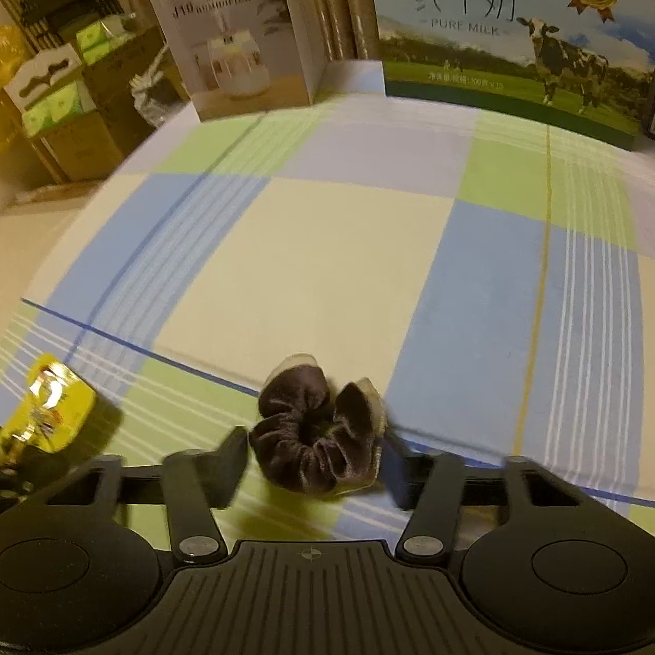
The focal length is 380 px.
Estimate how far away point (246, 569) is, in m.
0.05
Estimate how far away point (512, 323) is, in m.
0.19
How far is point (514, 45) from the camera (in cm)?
22.5
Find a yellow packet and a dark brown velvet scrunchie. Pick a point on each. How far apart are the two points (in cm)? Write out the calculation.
Yellow packet: at (54, 409), depth ≈ 18.5 cm
Dark brown velvet scrunchie: at (332, 450), depth ≈ 13.6 cm
Gap across the image ≈ 15.7 cm
Depth gap = 18.5 - 13.6 = 4.9 cm
Distance = √(gap across the image² + depth gap²) = √(15.7² + 4.9²) = 16.4 cm
